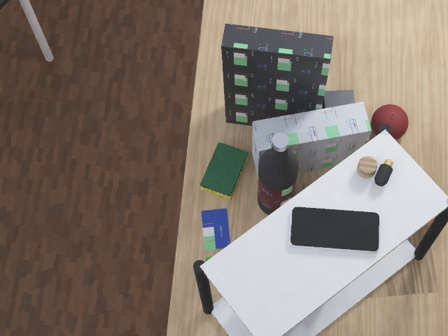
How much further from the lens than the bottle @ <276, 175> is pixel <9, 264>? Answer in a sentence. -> The range offset of pixel <9, 264> beyond the bottle @ <276, 175> is 3ft.
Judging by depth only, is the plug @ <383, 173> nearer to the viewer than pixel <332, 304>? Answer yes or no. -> Yes
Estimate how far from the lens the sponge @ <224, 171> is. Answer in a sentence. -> The depth at the sponge @ <224, 171> is 6ft.
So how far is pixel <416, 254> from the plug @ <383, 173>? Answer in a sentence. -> The distance of pixel <416, 254> from the plug @ <383, 173> is about 1ft.
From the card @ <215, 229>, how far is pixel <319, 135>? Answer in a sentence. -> The card @ <215, 229> and pixel <319, 135> sit about 1ft from each other.
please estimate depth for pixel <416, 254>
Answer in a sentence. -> The distance from the camera to pixel <416, 254> is 5ft.
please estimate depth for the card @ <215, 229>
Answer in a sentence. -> From where the picture was taken, the card @ <215, 229> is about 6ft away.
